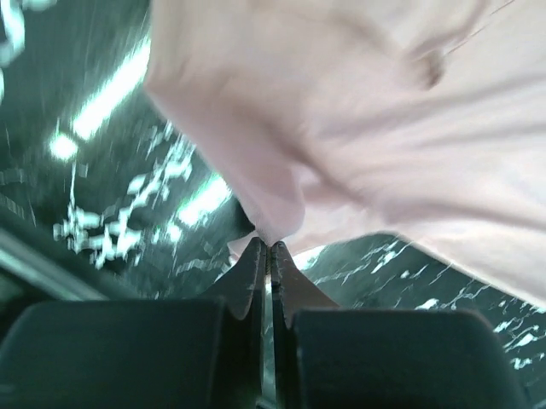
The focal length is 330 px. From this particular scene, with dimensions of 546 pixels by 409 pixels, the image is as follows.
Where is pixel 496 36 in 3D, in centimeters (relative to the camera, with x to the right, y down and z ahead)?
(16.1, -12.4, 23.7)

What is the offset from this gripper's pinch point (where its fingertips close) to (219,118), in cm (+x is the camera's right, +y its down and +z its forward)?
(-4.0, -8.7, 10.5)

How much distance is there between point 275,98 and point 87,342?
0.793 feet

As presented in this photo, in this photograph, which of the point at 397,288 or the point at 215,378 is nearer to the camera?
the point at 215,378

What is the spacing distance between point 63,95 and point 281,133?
0.525ft

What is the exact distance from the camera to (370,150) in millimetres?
275

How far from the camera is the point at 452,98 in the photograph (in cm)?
25.7

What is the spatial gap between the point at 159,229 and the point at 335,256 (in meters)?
0.16

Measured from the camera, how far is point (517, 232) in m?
0.33

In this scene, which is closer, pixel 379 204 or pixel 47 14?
pixel 47 14

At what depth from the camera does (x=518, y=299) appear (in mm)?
375

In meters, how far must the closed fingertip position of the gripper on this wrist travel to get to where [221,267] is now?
0.17

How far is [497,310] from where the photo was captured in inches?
14.88

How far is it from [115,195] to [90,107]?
0.227 feet

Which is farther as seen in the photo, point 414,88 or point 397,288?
point 397,288

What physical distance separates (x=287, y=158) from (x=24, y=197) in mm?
210

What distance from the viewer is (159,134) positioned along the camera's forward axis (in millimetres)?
253

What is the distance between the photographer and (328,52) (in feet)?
0.80

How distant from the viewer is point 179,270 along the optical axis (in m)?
0.30

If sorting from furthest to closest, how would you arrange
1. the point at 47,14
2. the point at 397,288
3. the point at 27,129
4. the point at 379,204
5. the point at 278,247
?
the point at 397,288
the point at 379,204
the point at 27,129
the point at 47,14
the point at 278,247

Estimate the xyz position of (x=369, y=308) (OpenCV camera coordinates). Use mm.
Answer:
(101, 106, 351)

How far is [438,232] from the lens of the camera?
315mm

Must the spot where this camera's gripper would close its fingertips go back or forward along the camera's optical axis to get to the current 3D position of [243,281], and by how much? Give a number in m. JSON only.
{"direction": "back", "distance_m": 0.052}

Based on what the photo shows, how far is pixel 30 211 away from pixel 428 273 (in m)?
0.37

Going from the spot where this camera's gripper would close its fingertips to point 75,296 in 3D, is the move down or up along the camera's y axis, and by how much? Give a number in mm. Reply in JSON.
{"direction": "down", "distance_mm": 63}

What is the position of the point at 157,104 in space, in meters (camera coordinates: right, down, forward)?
(-0.086, -0.076, 0.243)

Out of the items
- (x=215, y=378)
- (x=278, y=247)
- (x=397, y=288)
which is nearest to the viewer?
(x=215, y=378)
